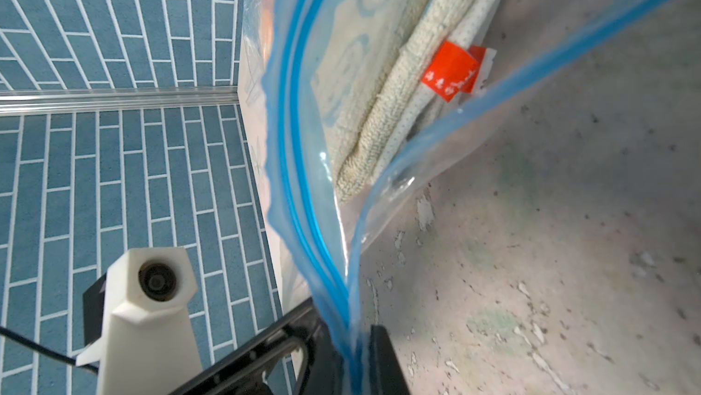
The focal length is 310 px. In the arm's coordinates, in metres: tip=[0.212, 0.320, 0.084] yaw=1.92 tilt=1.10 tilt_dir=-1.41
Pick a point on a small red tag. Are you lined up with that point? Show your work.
Small red tag: at (449, 74)
Spot straight below the gripper: (521, 265)
Offset right in the image ~ -0.023 m
Offset up in the image ~ 0.070 m
Image right, in the arm's axes = (cos(yaw), sin(yaw)) = (cos(1.92), sin(1.92)) = (-0.342, 0.940)
Image up, in the arm's axes = (-sin(yaw), cos(yaw)) = (-0.940, -0.342)
Move = offset right * image right + offset up * image up = -0.023 * (-0.342, 0.940) + 0.070 * (-0.940, -0.342) = (-0.058, -0.046) m
New position = tip + move = (0.212, 0.320) + (-0.058, -0.046) = (0.154, 0.274) m
Distance to move = sqrt((-0.058)**2 + (-0.046)**2) = 0.074 m
Lined up (within 0.02 m)? 0.074 >= 0.02, so no
